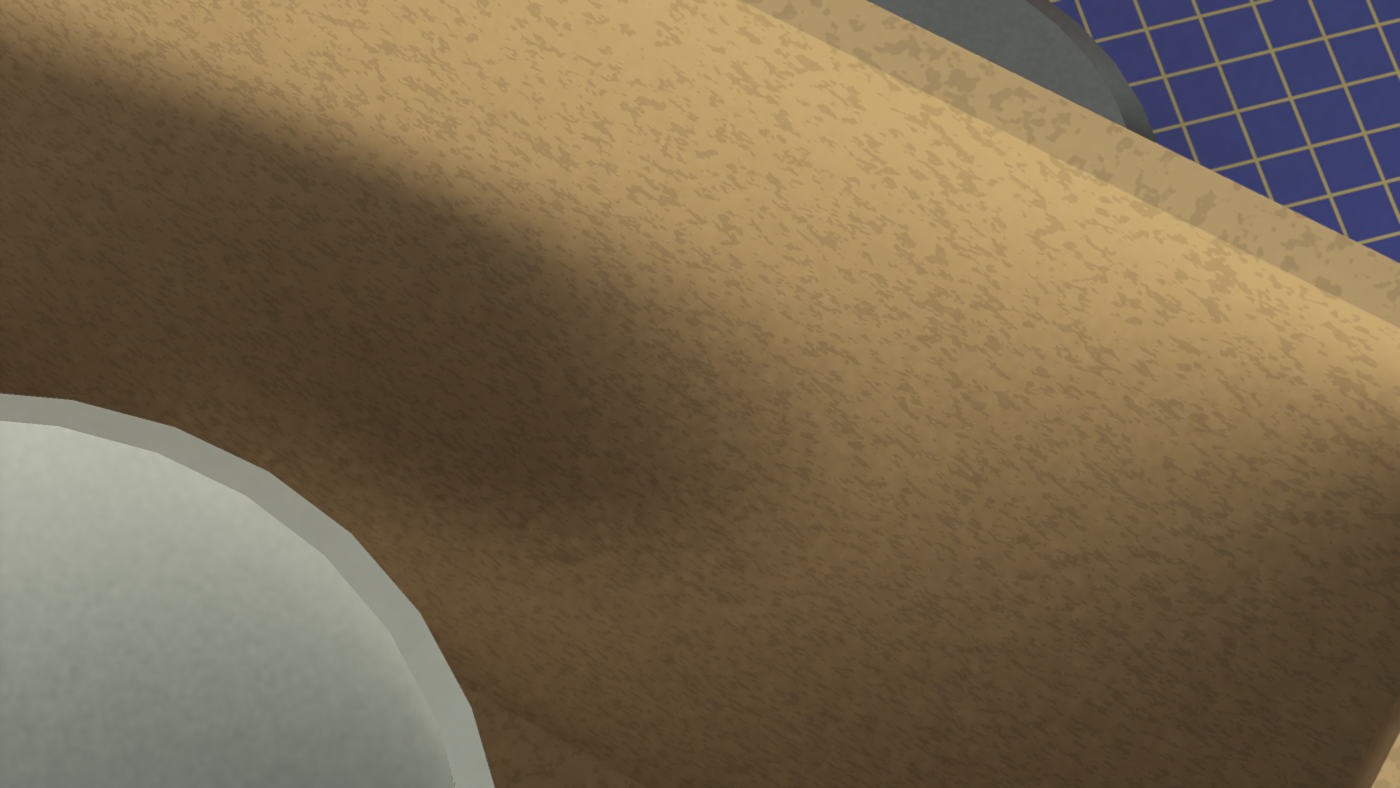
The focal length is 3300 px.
1. Can you tell how far the surface at (1284, 745) is from the camera?
A: 32.6 centimeters
B: 17.8 centimeters
A
2. depth of the surface at (946, 154)
A: 12.7 centimeters
B: 26.2 centimeters
C: 54.2 centimeters
D: 112.2 centimeters
B
3. What distance separates the surface at (73, 241) from the camera?
A: 39.4 centimeters
B: 84.3 centimeters
A
4. More than 10 centimeters between the camera and the surface at (295, 643)?
A: Yes
B: No
A
5. Which one's further back, the surface at (667, 144) or the surface at (236, 241)?
A: the surface at (236, 241)
B: the surface at (667, 144)
A
6. From this vantage point, how far off is the surface at (310, 450)?
A: 22.1 centimeters
B: 41.2 centimeters
B
7. Please compute the straight-line distance between the surface at (310, 450) and the surface at (1284, 745).
A: 14.0 centimeters
B: 54.9 centimeters
C: 27.7 centimeters
D: 7.1 centimeters
A
